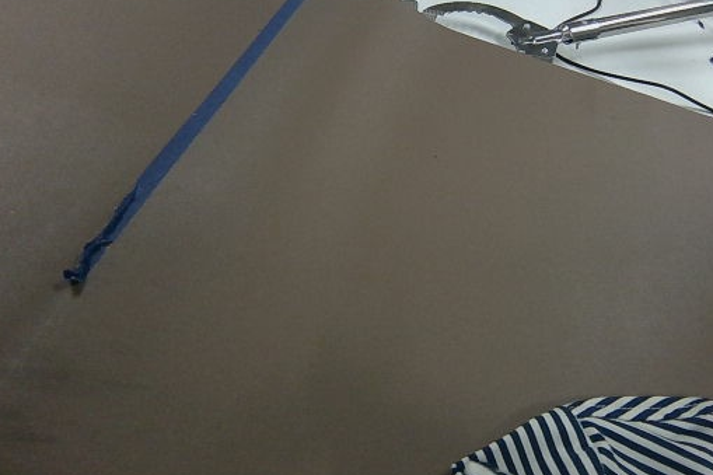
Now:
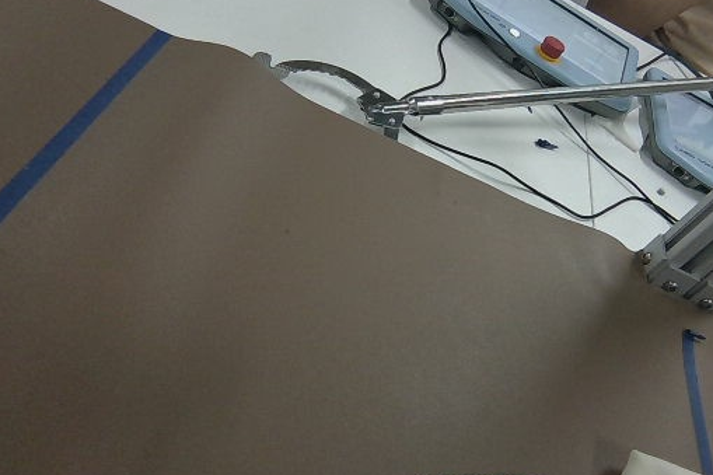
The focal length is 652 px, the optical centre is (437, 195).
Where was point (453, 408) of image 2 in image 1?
[622, 325]
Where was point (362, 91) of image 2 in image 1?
[511, 25]
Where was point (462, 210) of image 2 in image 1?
[623, 125]
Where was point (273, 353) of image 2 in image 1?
[428, 272]
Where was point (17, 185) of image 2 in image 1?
[188, 130]
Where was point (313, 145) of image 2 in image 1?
[457, 72]
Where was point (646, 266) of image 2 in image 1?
out of view
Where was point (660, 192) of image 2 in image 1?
out of view
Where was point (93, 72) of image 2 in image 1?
[247, 25]
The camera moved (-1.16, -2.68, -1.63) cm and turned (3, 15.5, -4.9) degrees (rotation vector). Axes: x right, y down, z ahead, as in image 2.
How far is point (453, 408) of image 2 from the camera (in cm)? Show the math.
Same point in image 1: (622, 325)
Lens distortion: small
Corrected for the turn = (622, 325) rotated by (-3, -15.5, 4.9) degrees = (429, 363)
Shift in y = 363 − 408 = -45 px
Pixels from centre = 363 − 195 = 168 px
Depth = (focal length × move down − pixels from centre × move ahead) / shift = (652 × (-2.68) − 168 × (-1.63)) / (-45) = (-1747.36 − (-273.84)) / (-45) = -1473.52 / (-45) = 32.7 cm
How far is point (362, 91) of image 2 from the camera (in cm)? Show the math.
Same point in image 1: (511, 25)
Lens distortion: small
Corrected for the turn = (511, 25) rotated by (-3, -15.5, 4.9) degrees = (347, 60)
Shift in y = 60 − 91 = -31 px
Pixels from centre = 60 − 195 = -135 px
Depth = (focal length × move down − pixels from centre × move ahead) / shift = (652 × (-2.68) − (-135) × (-1.63)) / (-31) = (-1747.36 − 220.05) / (-31) = -1967.41 / (-31) = 63.5 cm
